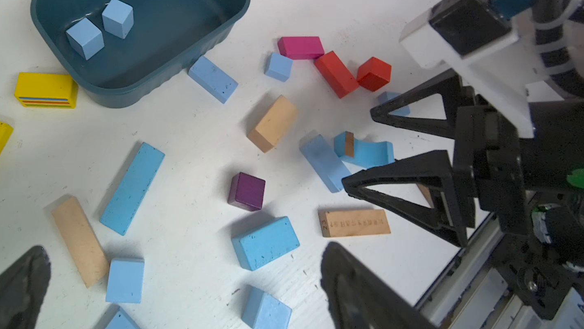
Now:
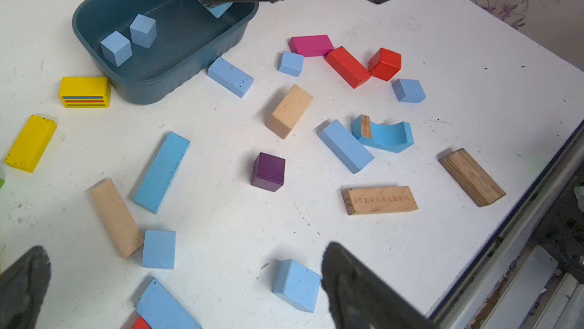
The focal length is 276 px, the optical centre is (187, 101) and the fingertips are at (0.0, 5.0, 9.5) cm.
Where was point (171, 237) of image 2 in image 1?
[139, 266]
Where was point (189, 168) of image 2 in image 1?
[162, 183]
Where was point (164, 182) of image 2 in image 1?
[134, 202]
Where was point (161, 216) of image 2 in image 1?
[130, 238]
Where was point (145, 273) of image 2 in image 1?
[110, 302]
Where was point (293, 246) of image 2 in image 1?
[266, 270]
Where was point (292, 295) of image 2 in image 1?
out of view
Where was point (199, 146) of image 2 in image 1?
[174, 158]
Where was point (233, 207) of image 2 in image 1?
[207, 228]
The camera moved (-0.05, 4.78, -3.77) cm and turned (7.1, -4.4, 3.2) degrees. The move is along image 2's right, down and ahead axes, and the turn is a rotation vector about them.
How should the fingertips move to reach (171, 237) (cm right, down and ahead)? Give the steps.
Same point in image 1: (139, 266)
Lens distortion: small
With the camera's turn undone = (139, 266) rotated by (-7.1, 4.4, -3.2) degrees = (168, 317)
Shift in y = 317 - 237 = 80 px
Pixels from centre = 317 - 101 = 216 px
Depth = (focal length * move down - pixels from centre * move ahead) / shift = (276 * 4.78 - 216 * (-3.77)) / 80 = (1319.28 - (-814.32)) / 80 = 2133.6 / 80 = 26.7 cm
Right of the camera ~ -1.5 cm
Down from the camera ~ 12.2 cm
Offset = (right, down, depth) - fingertips = (-1.5, 12.2, 26.7) - (0.0, 5.0, 9.5) = (-1.5, 7.2, 17.2) cm
Between the fingers? no
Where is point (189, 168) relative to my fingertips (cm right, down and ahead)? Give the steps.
Same point in image 1: (162, 183)
Lens distortion: small
With the camera's turn undone = (162, 183) rotated by (-7.1, 4.4, -3.2) degrees = (188, 222)
Shift in y = 222 - 168 = 54 px
Pixels from centre = 222 - 101 = 121 px
Depth = (focal length * move down - pixels from centre * move ahead) / shift = (276 * 4.78 - 121 * (-3.77)) / 54 = (1319.28 - (-456.17)) / 54 = 1775.45 / 54 = 32.9 cm
Right of the camera ~ 0.2 cm
Down from the camera ~ 7.4 cm
Offset = (right, down, depth) - fingertips = (0.2, 7.4, 32.9) - (0.0, 5.0, 9.5) = (0.2, 2.4, 23.4) cm
Between the fingers? no
